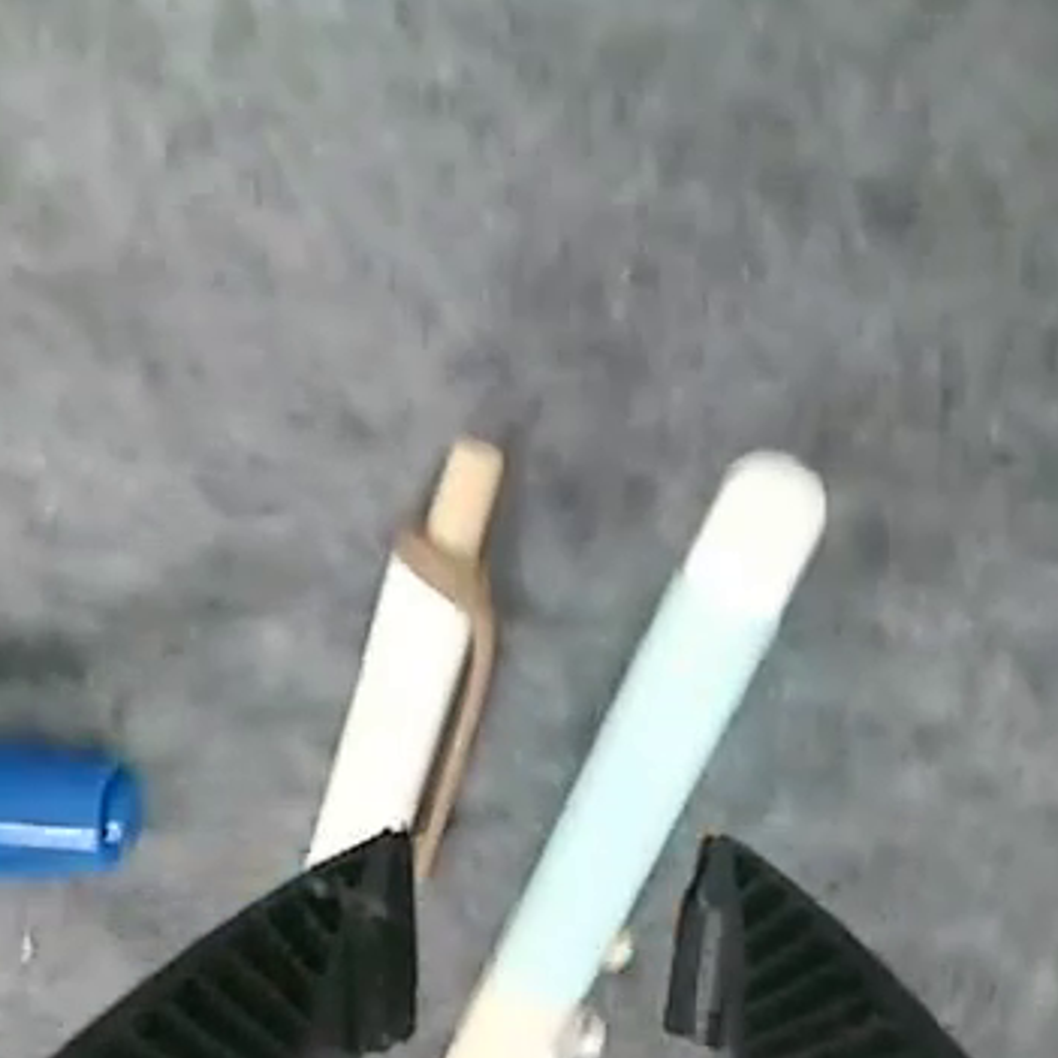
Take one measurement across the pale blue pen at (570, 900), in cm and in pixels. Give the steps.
True span ≈ 1.2 cm
Endpoints: (531, 881), (623, 926)
Span in pixels = √((623 − 531)² + (926 − 881)²) = 102 px
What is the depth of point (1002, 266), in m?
0.133
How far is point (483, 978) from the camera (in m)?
0.172
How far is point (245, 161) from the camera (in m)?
0.131
